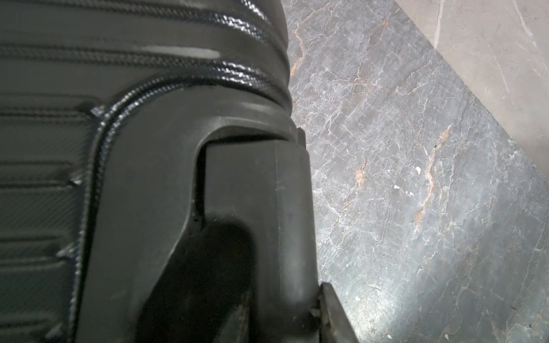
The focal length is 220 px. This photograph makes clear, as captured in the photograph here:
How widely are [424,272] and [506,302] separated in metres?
0.130

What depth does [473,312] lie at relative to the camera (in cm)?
28.6

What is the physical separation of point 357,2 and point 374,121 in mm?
212

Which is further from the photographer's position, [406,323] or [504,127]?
[504,127]

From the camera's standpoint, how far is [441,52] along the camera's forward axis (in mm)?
404

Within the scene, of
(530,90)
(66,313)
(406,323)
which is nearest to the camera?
(66,313)

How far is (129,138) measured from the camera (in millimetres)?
78

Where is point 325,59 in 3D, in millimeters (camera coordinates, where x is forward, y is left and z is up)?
(352, -81, 165)

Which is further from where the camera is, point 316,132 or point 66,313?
point 316,132

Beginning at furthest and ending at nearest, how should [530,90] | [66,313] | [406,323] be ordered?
[530,90]
[406,323]
[66,313]

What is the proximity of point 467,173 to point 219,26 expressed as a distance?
410 millimetres

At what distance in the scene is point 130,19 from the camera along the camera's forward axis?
7.7 centimetres

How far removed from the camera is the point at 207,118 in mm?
84

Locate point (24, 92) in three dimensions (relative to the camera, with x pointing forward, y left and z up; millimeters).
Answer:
(73, 76, 22)

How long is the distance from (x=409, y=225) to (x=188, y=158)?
1.050 ft

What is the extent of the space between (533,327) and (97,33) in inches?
20.84

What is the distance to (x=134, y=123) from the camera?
7.9 cm

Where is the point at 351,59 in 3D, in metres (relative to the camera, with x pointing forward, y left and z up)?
(0.358, -0.125, 0.169)

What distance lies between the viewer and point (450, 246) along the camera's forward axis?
0.995ft

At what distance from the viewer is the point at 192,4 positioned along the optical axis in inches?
3.19

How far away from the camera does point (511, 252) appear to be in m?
0.313

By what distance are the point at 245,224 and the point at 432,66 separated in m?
0.446

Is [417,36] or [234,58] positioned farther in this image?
[417,36]
